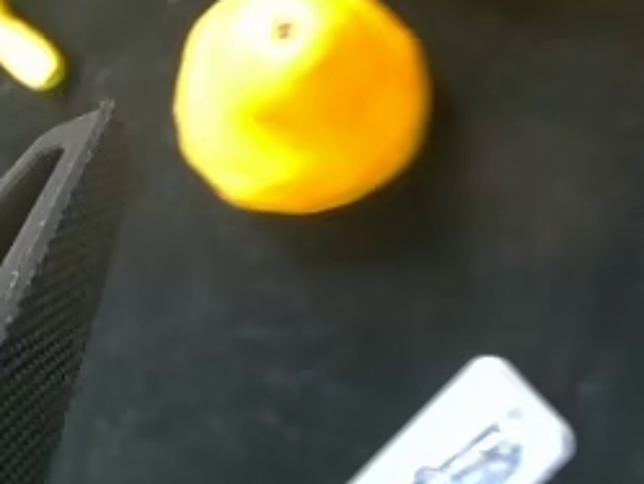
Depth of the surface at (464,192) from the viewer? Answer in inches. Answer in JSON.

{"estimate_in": 10.2}

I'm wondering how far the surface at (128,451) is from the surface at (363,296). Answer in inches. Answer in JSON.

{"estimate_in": 3.8}

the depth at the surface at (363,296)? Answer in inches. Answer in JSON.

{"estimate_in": 10.5}

